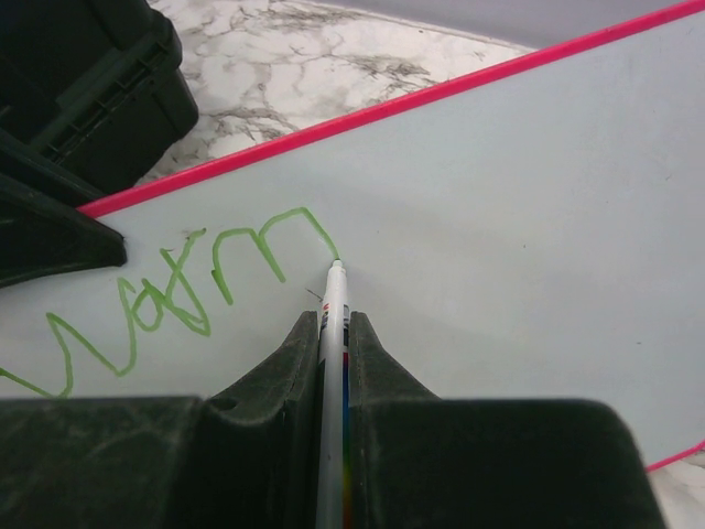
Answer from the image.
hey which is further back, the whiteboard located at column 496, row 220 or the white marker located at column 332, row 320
the whiteboard

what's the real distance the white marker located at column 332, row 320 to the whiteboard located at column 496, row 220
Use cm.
Roughly 10.4 cm in a straight line.

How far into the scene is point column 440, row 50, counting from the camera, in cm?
Depth: 52.6 cm.

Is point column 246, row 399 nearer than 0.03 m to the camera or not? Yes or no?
no

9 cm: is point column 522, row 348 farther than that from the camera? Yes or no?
yes

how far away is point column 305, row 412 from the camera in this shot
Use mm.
Close to 95 mm.

